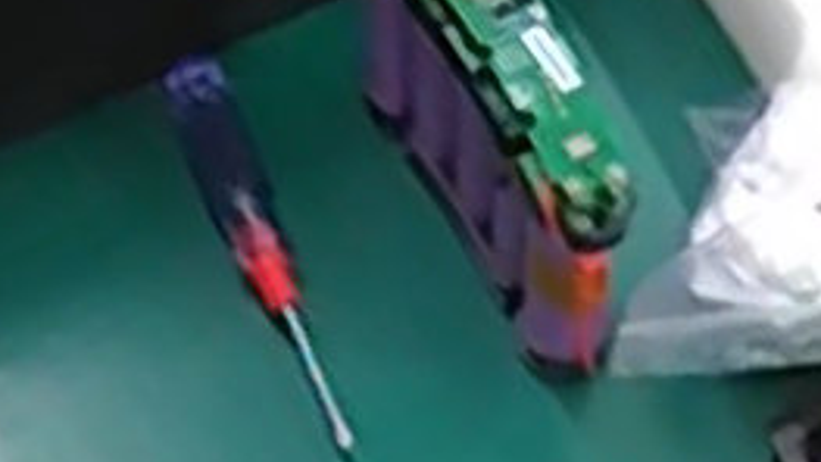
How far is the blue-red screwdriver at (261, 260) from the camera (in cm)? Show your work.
Opposite edges: (181, 64), (350, 461)
Real size across the line of sight ~ 11.4 cm
Apparent size = sqrt((350 - 181)**2 + (461 - 64)**2) = 431 px
Focal length ~ 2280 px
Distance = focal length * real size / apparent size = 2280 * 11.4 / 431 = 60.3 cm
